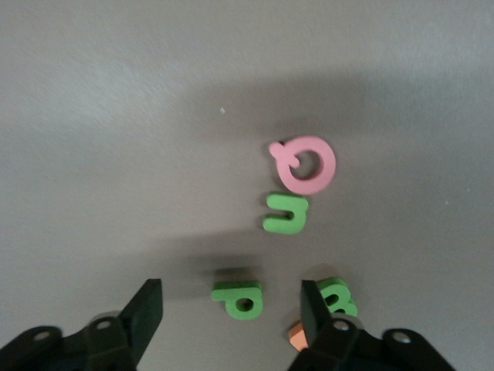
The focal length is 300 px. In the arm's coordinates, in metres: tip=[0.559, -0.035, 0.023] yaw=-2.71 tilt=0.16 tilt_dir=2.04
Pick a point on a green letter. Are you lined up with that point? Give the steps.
Green letter: pixel (240, 298)
Going straight down, the gripper lands at: (233, 273)
Offset right in the image ~ 0.004 m
Offset up in the image ~ -0.017 m
Image right, in the arm's axes = (cos(yaw), sin(yaw)) = (cos(-2.71), sin(-2.71)) = (-0.908, -0.418)
Image up, in the arm's axes = (-sin(yaw), cos(yaw)) = (0.418, -0.908)
Move = offset right * image right + offset up * image up = 0.004 * (-0.908, -0.418) + (-0.017) * (0.418, -0.908) = (-0.011, 0.014) m
Goal = tip + move = (0.559, -0.035) + (-0.011, 0.014) = (0.548, -0.021) m
Length of the move = sqrt((-0.011)**2 + 0.014**2) = 0.018 m
Lined up (within 0.02 m)? 0.018 < 0.02, so yes
